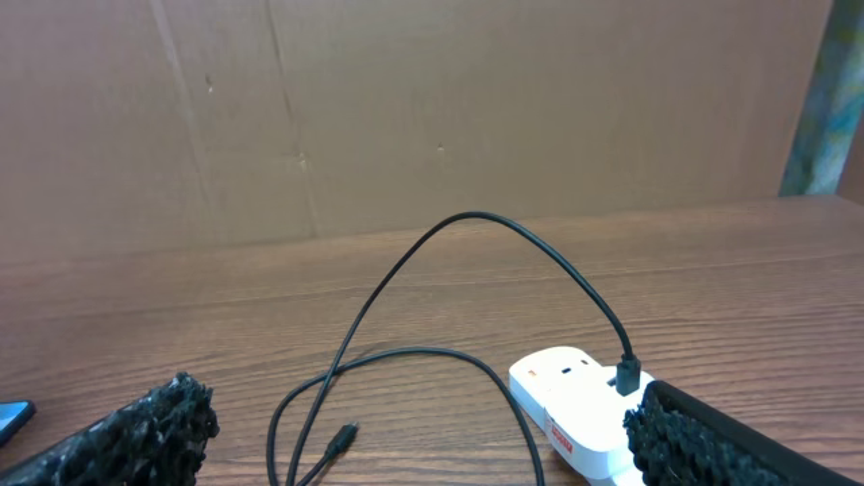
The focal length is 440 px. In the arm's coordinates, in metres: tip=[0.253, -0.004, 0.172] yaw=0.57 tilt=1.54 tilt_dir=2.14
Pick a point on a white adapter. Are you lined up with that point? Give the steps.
White adapter: at (569, 400)
Spot straight below the gripper: below the picture
Error right in the picture ≈ 0.071 m
Error up in the picture ≈ 0.122 m
Picture right, in the arm's axes = (cos(yaw), sin(yaw)) = (cos(0.57), sin(0.57)) = (0.842, 0.540)
Picture up, in the arm's axes = (-sin(yaw), cos(yaw)) = (-0.540, 0.842)
Move = error right × picture right + error up × picture up = 0.071 × (0.842, 0.540) + 0.122 × (-0.540, 0.842) = (-0.006, 0.141) m
Goal = tip + move = (0.253, -0.004) + (-0.006, 0.141) = (0.247, 0.137) m
Distance to move = √((-0.006)² + 0.141²) = 0.141 m
Lined up (within 0.02 m)? 0.141 ≥ 0.02, so no
